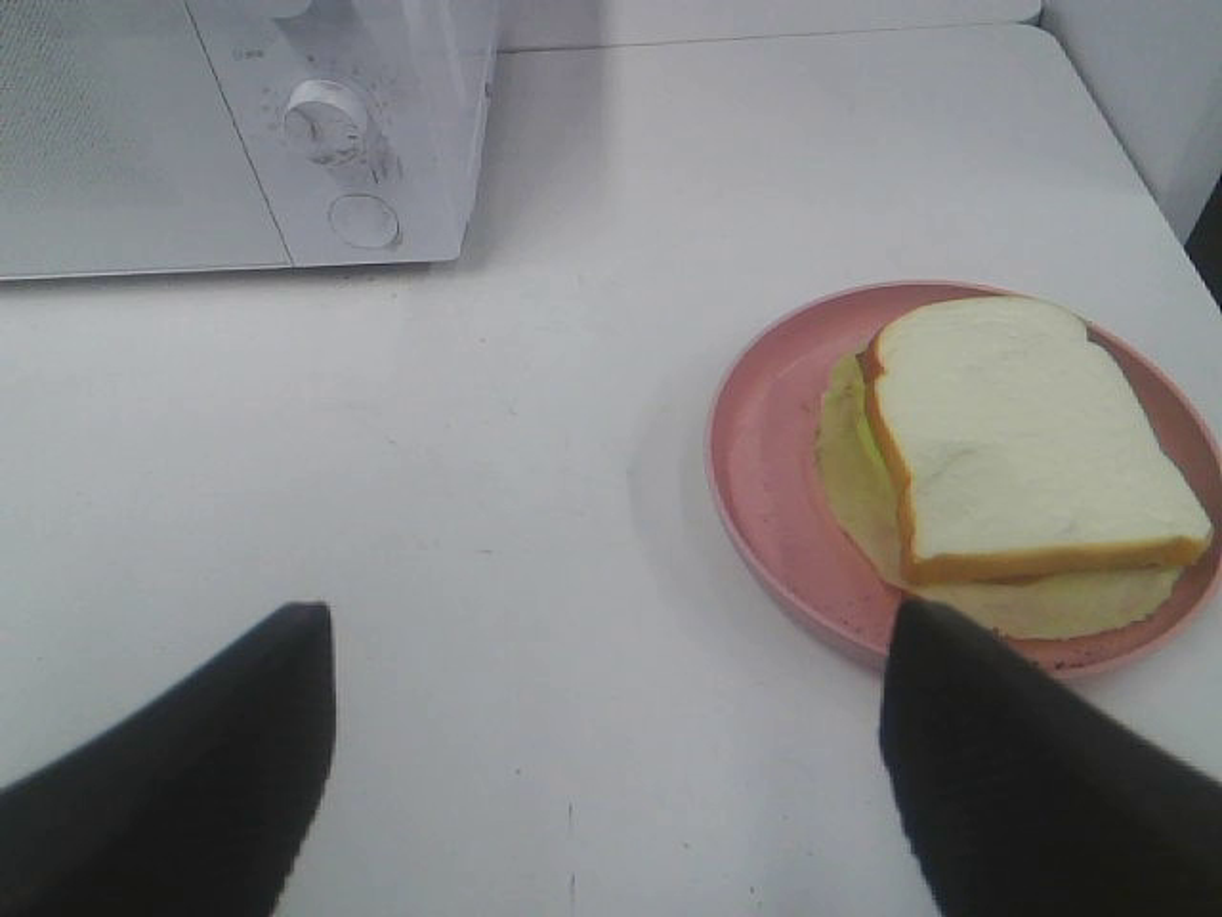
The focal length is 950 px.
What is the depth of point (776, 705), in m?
0.363
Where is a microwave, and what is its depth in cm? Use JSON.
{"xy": [184, 134], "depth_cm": 46.1}
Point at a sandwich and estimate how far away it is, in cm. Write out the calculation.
Position in the image: (995, 469)
Edges: (903, 317), (1089, 631)
Size in pixels = √((1089 − 903)² + (631 − 317)²) = 365 px
True size ≈ 14.7 cm
Distance = focal length × true size ÷ size in pixels = 950 × 14.7 ÷ 365 = 38.3 cm
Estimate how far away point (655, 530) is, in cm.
41.7
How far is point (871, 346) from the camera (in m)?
0.418
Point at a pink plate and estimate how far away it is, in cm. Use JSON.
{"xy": [791, 543], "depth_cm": 40.5}
